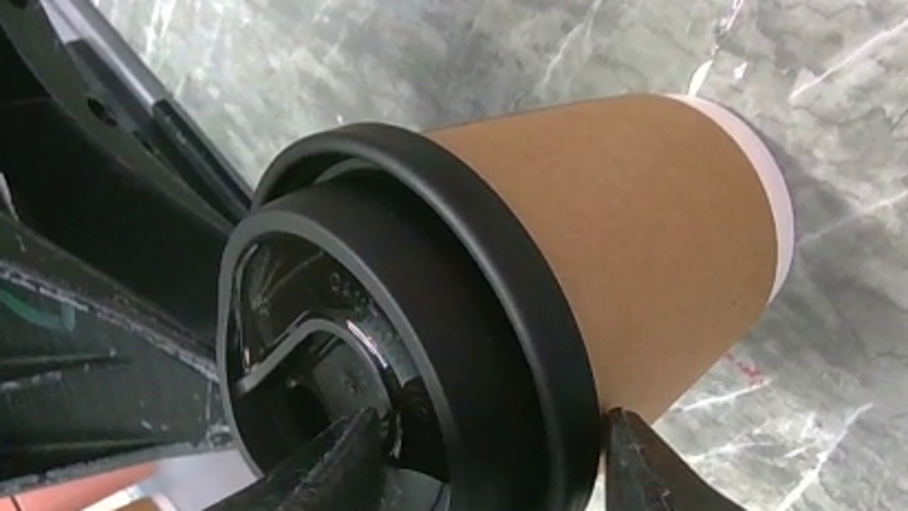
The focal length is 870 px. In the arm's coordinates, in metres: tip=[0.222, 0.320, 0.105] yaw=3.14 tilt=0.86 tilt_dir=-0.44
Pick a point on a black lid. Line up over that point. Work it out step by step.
Black lid: at (384, 285)
Going straight down, the gripper lands at: (490, 431)
Gap right in the image: about -0.009 m
Gap up in the image: about 0.029 m
Image right, in the arm's axes = (cos(yaw), sin(yaw)) = (cos(3.14), sin(3.14)) = (-1.000, 0.002)
Image up, in the arm's axes = (-sin(yaw), cos(yaw)) = (-0.002, -1.000)
Move = gap right * image right + gap up * image up = -0.009 * (-1.000, 0.002) + 0.029 * (-0.002, -1.000) = (0.009, -0.029) m
Target = tip + move = (0.222, 0.320) + (0.009, -0.029) = (0.231, 0.291) m
Distance to move = sqrt(0.009^2 + (-0.029)^2) = 0.030 m
Lined up before the move (within 0.02 m)? 0.030 >= 0.02, so no
